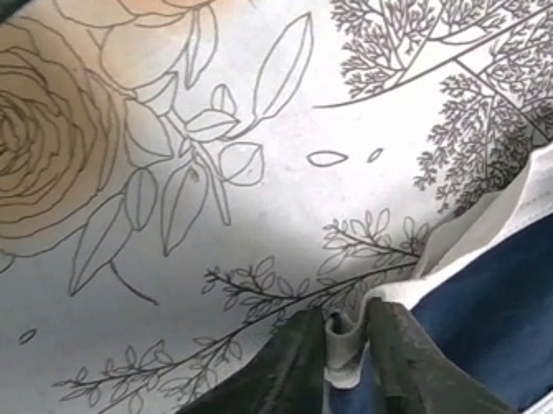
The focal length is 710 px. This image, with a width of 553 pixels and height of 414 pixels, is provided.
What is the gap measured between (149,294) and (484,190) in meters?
0.080

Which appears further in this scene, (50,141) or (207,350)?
(207,350)

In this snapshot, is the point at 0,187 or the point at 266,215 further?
the point at 266,215

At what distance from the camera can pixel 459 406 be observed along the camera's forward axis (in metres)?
0.084

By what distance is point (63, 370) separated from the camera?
0.130m

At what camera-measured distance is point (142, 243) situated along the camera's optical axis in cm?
12.8

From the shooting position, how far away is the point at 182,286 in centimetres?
13.5

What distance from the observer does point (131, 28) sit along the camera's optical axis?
0.378 feet

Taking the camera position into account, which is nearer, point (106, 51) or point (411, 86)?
point (106, 51)

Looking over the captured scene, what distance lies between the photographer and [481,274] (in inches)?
6.52

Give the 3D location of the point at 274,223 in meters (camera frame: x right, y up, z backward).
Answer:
(0.000, -0.003, -0.139)

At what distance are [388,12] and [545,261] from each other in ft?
0.251

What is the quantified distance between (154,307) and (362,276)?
46 mm

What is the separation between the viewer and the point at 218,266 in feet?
0.448

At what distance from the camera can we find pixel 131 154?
122 millimetres

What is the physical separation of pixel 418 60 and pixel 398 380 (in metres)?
0.071

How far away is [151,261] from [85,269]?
0.038ft

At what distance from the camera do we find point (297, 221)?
5.58 inches

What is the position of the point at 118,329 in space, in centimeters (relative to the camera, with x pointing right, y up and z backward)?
(-2.8, -2.2, -13.2)

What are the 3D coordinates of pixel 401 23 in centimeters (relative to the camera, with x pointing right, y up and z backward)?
(2.5, 3.6, -13.7)
